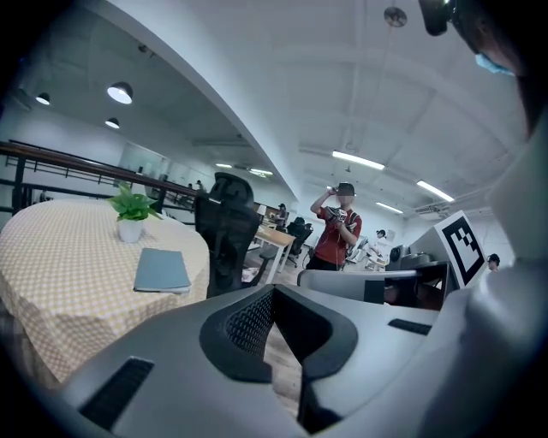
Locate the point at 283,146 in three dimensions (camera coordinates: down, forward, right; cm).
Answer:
(-181.7, 295.2, 26.2)

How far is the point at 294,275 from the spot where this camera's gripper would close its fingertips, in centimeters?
265.8

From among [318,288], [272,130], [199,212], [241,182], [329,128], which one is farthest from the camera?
[329,128]

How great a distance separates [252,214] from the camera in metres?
0.63

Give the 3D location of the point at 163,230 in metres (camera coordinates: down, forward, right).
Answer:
(0.058, 0.577, -0.590)

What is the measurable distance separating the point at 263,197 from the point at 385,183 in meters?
4.75

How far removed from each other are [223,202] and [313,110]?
10.270ft

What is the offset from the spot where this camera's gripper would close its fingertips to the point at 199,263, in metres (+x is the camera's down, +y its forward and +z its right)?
(0.118, 0.348, -0.297)

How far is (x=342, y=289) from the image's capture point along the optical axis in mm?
89

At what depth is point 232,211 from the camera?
0.67m

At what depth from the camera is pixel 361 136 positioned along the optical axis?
249.0cm

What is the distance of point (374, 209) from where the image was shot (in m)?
4.94

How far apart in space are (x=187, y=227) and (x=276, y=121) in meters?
2.64

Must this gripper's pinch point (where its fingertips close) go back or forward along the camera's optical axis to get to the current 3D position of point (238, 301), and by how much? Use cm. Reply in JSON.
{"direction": "back", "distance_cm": 3.8}

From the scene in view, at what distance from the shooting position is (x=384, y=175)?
325.4 cm

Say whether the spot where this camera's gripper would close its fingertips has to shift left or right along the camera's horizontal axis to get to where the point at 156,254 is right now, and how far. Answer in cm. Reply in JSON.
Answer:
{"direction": "left", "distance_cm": 41.9}

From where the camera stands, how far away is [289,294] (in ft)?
0.28

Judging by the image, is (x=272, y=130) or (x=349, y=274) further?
(x=272, y=130)

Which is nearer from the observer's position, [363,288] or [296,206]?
[363,288]

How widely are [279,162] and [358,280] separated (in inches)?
129.98

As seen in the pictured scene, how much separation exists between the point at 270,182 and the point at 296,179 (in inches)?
48.98

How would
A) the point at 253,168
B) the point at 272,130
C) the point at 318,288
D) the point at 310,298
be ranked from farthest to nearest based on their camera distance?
1. the point at 253,168
2. the point at 272,130
3. the point at 318,288
4. the point at 310,298

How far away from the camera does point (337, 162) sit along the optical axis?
378.4 cm

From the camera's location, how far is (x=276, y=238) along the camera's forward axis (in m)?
1.68

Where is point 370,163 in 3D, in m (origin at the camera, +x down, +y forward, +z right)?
(-1.215, 2.289, 2.099)

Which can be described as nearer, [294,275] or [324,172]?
[294,275]

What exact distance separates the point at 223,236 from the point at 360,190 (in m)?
5.72
